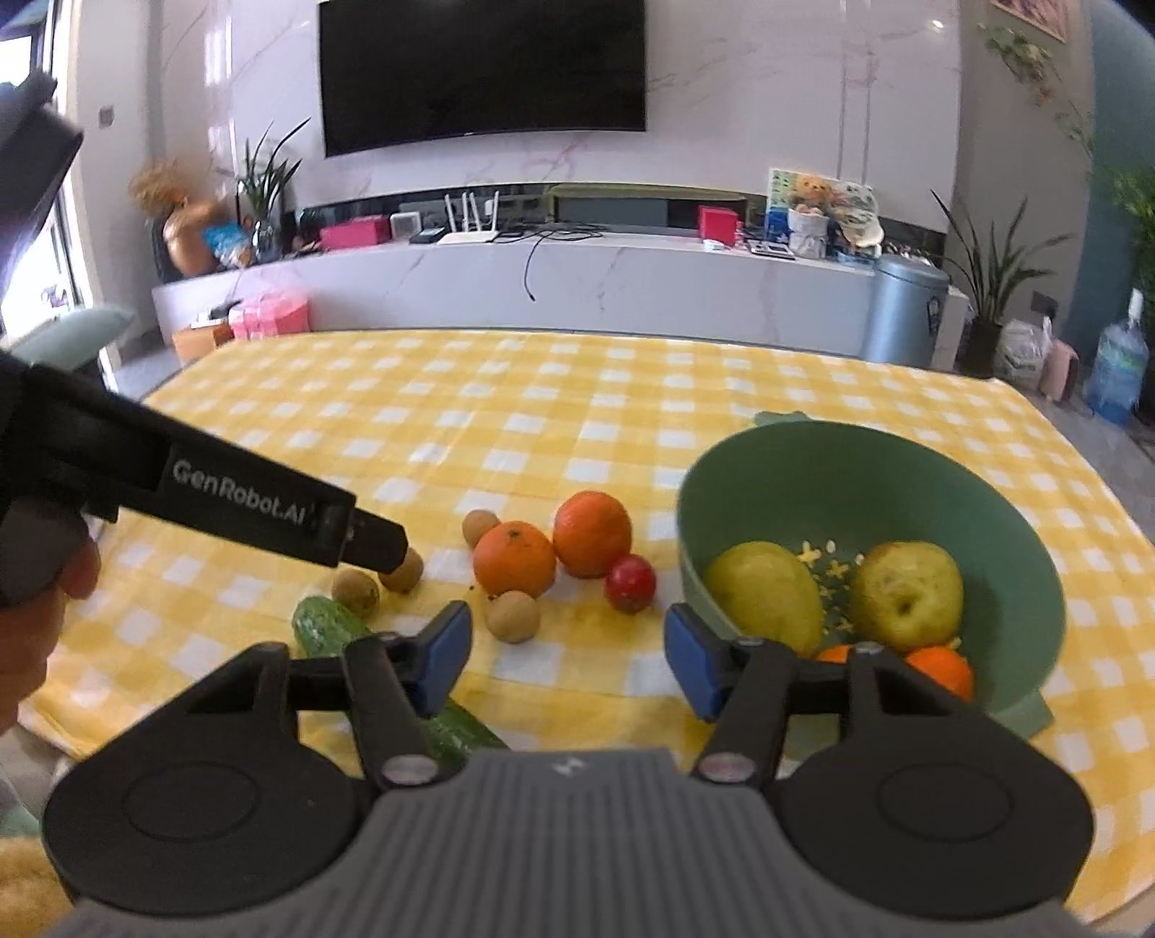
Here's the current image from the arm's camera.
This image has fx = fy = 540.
Operator: Which lies at a shorter distance from the camera: the bumpy dark green vegetable @ (326, 626) or the tangerine @ (591, 522)?
Robot: The bumpy dark green vegetable
Operator: Judging by the image, how wide do you think the tangerine @ (591, 522) is?
Robot: Roughly 0.043 m
Operator: Looking at the small red fruit @ (632, 581), how wide is it?
Robot: Roughly 0.027 m
Operator: What depth does the camera see the bowl @ (792, 480) at?
Robot: Roughly 0.294 m
Operator: For the log: distance between the tangerine @ (591, 522) and the bowl @ (792, 480)?
Robot: Roughly 0.119 m
